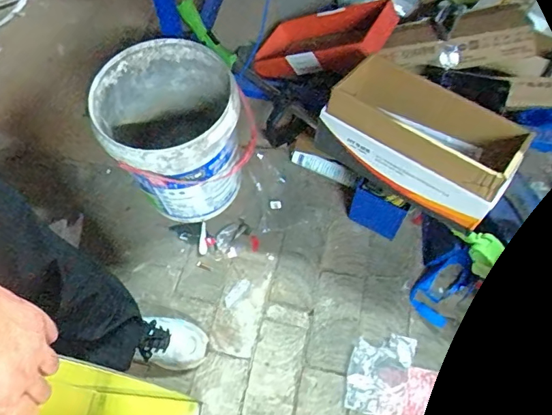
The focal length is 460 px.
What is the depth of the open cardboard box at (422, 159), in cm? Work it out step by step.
Edge pixels: (329, 95), (508, 185)
Physical size ≈ 42.9 cm
Size in pixels = sqrt((508 - 329)^2 + (185 - 95)^2) = 200 px
Depth = focal length * physical size / size in pixels = 460 * 42.9 / 200 = 98.7 cm
